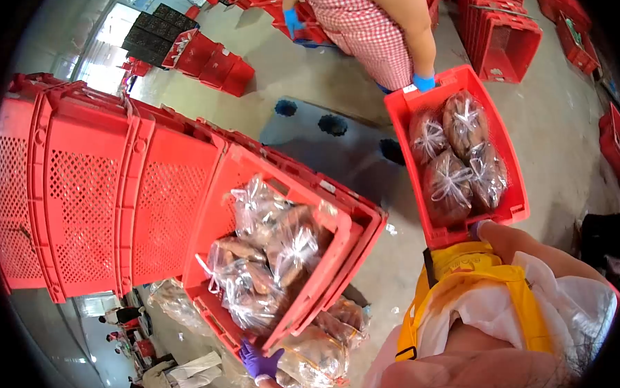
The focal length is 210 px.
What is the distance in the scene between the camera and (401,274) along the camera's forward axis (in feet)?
4.427

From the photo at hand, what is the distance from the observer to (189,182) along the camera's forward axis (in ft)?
1.949

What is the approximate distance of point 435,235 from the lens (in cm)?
67.3

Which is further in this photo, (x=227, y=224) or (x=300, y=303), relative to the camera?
(x=227, y=224)

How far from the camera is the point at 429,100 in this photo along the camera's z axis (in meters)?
0.769

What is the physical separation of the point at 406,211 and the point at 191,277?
130.2 centimetres

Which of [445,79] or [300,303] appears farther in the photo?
[445,79]

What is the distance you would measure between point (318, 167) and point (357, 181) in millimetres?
282

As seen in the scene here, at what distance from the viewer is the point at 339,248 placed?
448 millimetres

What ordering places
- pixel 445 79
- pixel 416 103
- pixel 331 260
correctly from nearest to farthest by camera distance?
pixel 331 260
pixel 445 79
pixel 416 103

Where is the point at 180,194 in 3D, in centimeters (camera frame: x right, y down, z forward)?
(-40.5, 0.2, 57.8)

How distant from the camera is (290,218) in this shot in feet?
1.919

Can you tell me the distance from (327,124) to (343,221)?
4.107ft

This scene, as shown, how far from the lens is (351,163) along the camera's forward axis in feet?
4.441

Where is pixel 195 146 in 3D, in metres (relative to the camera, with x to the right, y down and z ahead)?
(-0.356, -0.145, 0.581)

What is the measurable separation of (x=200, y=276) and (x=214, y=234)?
0.723ft

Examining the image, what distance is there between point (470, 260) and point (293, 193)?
42.3 centimetres

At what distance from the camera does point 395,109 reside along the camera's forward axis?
799 millimetres

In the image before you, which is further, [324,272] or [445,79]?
[445,79]

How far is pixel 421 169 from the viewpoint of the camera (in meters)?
0.827

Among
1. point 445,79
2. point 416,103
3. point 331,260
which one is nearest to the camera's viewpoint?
point 331,260

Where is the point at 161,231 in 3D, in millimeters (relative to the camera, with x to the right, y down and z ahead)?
(-485, 123, 566)

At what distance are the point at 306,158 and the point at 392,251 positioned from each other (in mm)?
892
